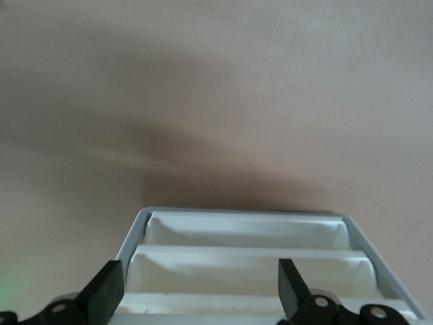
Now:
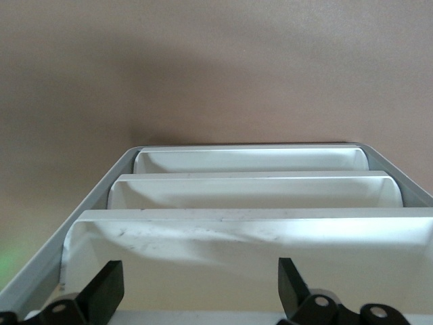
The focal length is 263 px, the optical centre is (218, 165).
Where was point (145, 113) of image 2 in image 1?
[158, 181]
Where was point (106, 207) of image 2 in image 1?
[126, 279]
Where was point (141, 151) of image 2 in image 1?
[152, 215]
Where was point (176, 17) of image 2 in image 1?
[193, 108]
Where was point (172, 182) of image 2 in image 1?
[184, 255]
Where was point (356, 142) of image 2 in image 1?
[340, 213]
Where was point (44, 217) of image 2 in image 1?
[49, 263]
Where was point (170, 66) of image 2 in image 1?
[184, 145]
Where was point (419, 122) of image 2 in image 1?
[392, 199]
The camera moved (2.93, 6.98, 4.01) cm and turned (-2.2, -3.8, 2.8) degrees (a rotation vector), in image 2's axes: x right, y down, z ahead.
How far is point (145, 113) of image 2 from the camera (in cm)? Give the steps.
In image 1: (158, 181)
Lens distortion: small
With the camera's turn undone = (158, 181) rotated by (2.2, 3.8, -2.8) degrees = (177, 173)
Disparity in y = 173 − 113 = 60 px
Pixels from centre = 173 − 165 = 8 px
Depth = (focal length × move down − pixels from centre × move ahead) ÷ disparity = (263 × 6.98 − 8 × 4.01) ÷ 60 = (1835.74 − 32.08) ÷ 60 = 1803.66 ÷ 60 = 30.1 cm
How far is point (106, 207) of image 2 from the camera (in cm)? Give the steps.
In image 1: (126, 279)
Lens distortion: small
With the camera's turn undone = (126, 279) rotated by (2.2, 3.8, -2.8) degrees = (152, 269)
Disparity in y = 269 − 207 = 62 px
Pixels from centre = 269 − 165 = 104 px
Depth = (focal length × move down − pixels from centre × move ahead) ÷ disparity = (263 × 6.98 − 104 × 4.01) ÷ 62 = (1835.74 − 417.04) ÷ 62 = 1418.7 ÷ 62 = 22.9 cm
